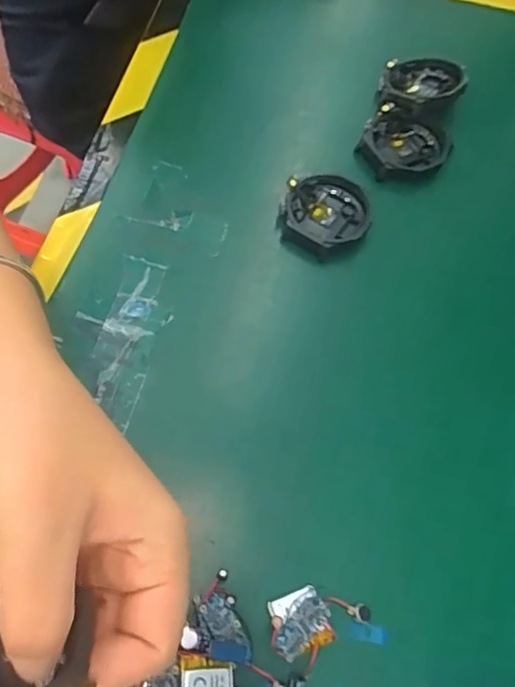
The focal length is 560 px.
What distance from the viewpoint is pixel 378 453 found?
1.966 feet

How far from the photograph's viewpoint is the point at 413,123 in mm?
372

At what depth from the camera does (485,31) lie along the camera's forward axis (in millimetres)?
463

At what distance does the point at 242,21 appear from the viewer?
1.557 ft

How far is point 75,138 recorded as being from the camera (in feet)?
2.18

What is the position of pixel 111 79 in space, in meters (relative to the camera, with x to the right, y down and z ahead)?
(-0.160, -0.268, 0.597)

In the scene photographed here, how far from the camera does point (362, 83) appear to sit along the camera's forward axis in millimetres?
525

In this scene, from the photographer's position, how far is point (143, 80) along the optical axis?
1.390ft

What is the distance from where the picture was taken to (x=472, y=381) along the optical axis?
0.56 metres

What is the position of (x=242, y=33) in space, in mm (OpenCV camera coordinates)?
(-20, -246, 484)

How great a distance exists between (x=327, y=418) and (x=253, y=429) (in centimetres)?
8.5

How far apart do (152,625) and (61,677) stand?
31mm

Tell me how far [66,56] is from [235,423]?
0.44m

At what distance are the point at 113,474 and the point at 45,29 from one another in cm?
60.6

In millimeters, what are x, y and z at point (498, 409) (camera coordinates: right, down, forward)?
(214, 68, 543)

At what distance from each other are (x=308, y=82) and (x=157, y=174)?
0.25 meters

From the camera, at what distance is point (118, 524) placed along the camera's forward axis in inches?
6.45
